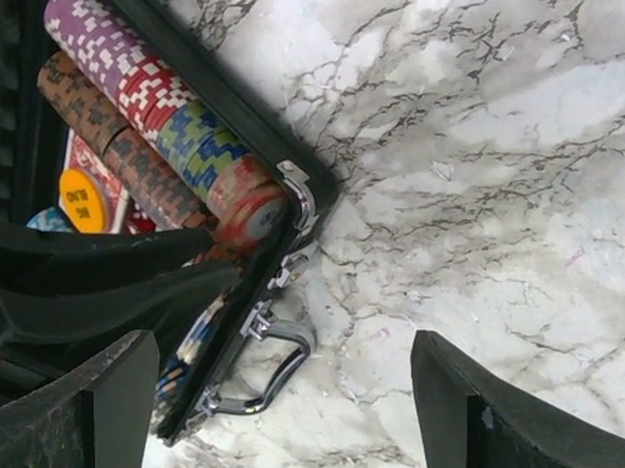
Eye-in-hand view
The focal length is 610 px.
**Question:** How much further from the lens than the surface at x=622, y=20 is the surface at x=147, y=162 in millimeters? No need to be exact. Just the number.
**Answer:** 133

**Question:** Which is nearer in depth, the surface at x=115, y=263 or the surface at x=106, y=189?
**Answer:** surface at x=115, y=263

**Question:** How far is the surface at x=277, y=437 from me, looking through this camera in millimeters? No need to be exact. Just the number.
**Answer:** 428

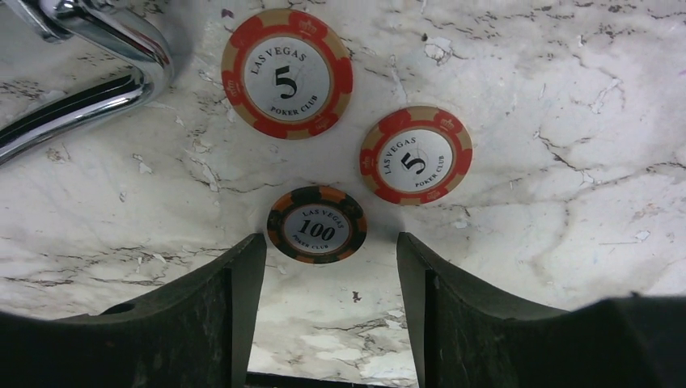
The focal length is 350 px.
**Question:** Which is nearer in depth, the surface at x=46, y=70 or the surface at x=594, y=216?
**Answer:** surface at x=46, y=70

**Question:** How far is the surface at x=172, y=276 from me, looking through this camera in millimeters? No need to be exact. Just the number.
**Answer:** 166

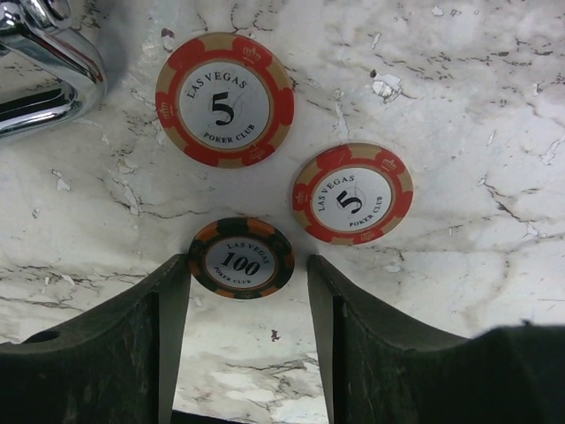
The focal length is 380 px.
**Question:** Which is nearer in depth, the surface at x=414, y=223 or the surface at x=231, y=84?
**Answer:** surface at x=231, y=84

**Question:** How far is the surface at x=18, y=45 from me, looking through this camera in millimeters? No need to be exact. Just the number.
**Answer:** 73

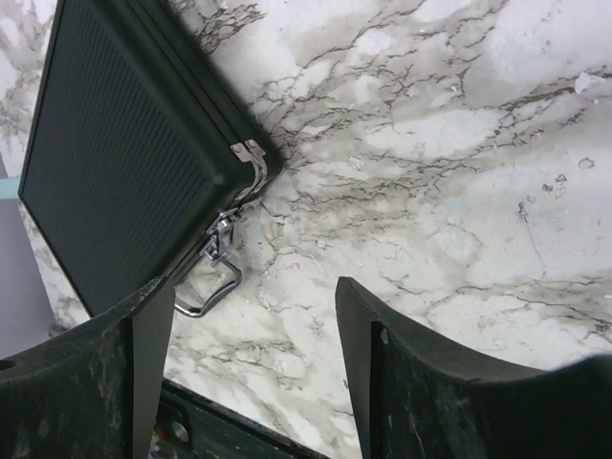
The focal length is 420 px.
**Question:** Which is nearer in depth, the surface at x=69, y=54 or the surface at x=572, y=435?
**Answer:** surface at x=572, y=435

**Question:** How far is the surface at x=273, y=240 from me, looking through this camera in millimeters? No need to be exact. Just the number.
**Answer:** 335

